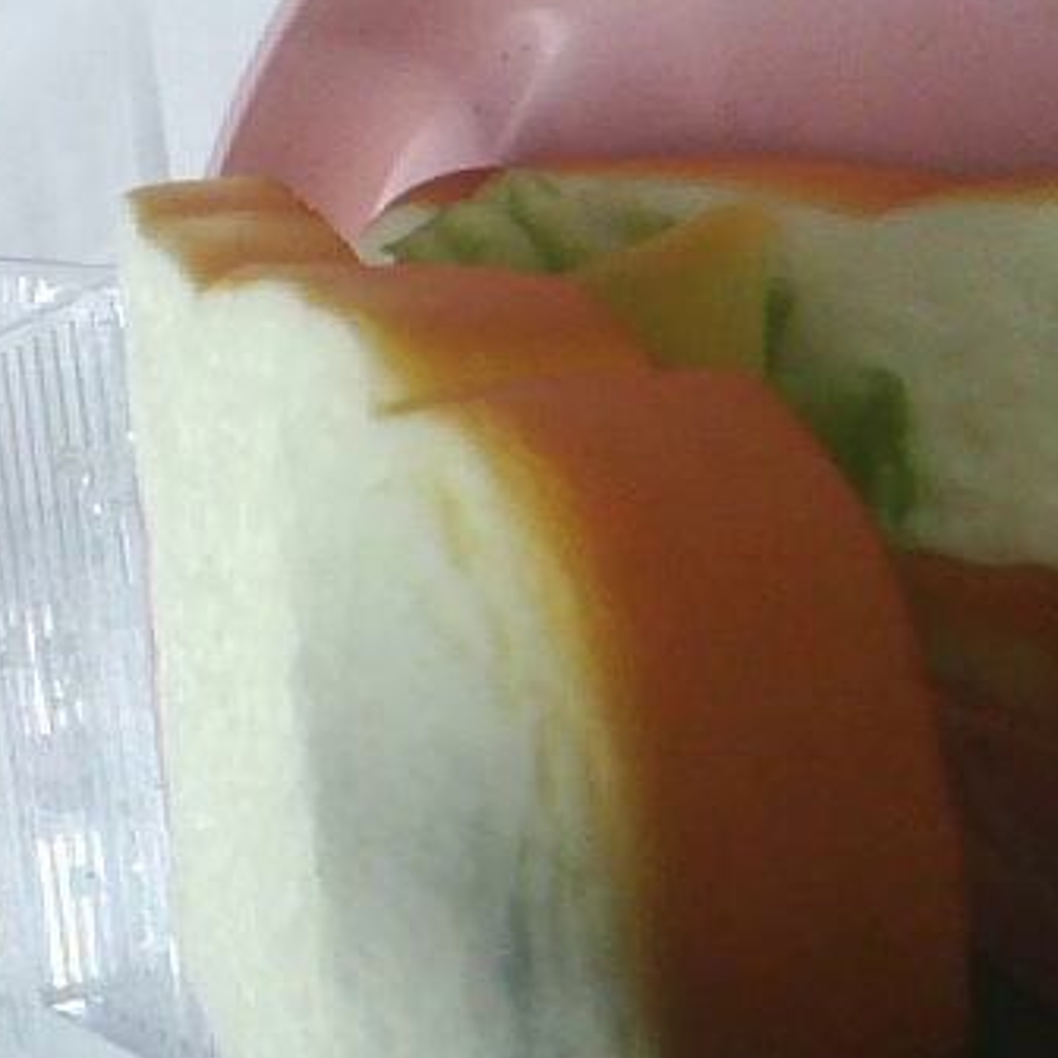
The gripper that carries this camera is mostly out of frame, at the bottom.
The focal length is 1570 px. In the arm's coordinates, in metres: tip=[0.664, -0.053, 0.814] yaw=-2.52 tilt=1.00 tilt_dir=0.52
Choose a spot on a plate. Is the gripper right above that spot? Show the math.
Plate: at (451, 33)
Spot straight below the gripper: (406, 973)
Offset right in the picture ≈ -0.074 m (as if seen from straight overhead; perspective puts the point's pixel right of the landing spot)
Offset up in the picture ≈ 0.077 m
Picture right, in the arm's axes = (cos(yaw), sin(yaw)) = (cos(-2.52), sin(-2.52)) = (-0.813, -0.582)
Picture up, in the arm's axes = (-sin(yaw), cos(yaw)) = (0.582, -0.813)
Move = offset right * picture right + offset up * picture up = -0.074 * (-0.813, -0.582) + 0.077 * (0.582, -0.813) = (0.105, -0.020) m
Target = tip + move = (0.664, -0.053) + (0.105, -0.020) = (0.769, -0.073) m
Length of the move = sqrt(0.105^2 + (-0.020)^2) = 0.107 m
Lined up (within 0.02 m)? 0.107 >= 0.02, so no
